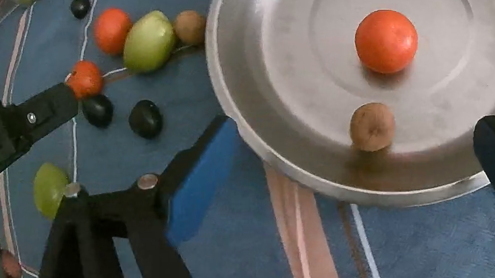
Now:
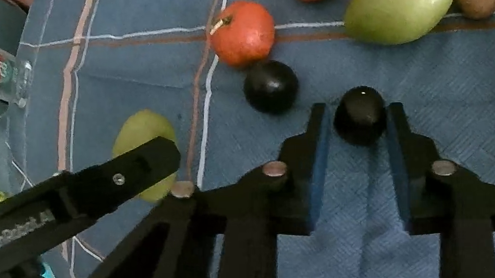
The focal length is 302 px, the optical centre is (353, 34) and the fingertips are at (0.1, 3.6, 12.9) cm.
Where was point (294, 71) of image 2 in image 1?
[110, 98]
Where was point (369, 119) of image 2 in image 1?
[149, 121]
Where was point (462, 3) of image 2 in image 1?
[179, 37]
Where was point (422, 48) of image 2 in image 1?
[168, 71]
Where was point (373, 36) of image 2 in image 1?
[136, 68]
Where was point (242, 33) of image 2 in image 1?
[80, 79]
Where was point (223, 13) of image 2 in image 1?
[72, 70]
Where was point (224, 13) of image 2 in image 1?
[73, 70]
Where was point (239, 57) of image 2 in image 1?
[82, 95]
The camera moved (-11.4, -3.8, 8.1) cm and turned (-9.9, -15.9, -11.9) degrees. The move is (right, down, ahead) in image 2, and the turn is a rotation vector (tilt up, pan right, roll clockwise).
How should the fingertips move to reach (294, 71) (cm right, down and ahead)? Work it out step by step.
Match in image 1: (110, 98)
Lens distortion: too large to triangulate
Depth by eye ≈ 15.6 cm
Right of the camera = (x - centre x) × depth / focal length = (294 - 353) × 15.6 / 302 = -3.0 cm
Down from the camera = (y - centre y) × depth / focal length = (71 - 34) × 15.6 / 302 = 1.9 cm
From the fingertips = (right, down, depth) - fingertips = (-3.0, 1.9, 15.6) - (0.1, 3.6, 12.9) = (-3.1, -1.7, 2.7) cm
Between the fingers? no
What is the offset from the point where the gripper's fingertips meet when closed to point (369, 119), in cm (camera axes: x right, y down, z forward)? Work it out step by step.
Match in image 1: (149, 121)
Lens distortion: too large to triangulate
Depth by eye ≈ 12.1 cm
Right of the camera = (x - centre x) × depth / focal length = (369 - 353) × 12.1 / 302 = 0.6 cm
Down from the camera = (y - centre y) × depth / focal length = (119 - 34) × 12.1 / 302 = 3.4 cm
From the fingertips = (right, down, depth) - fingertips = (0.6, 3.4, 12.1) - (0.1, 3.6, 12.9) = (0.5, -0.2, -0.8) cm
Between the fingers? yes
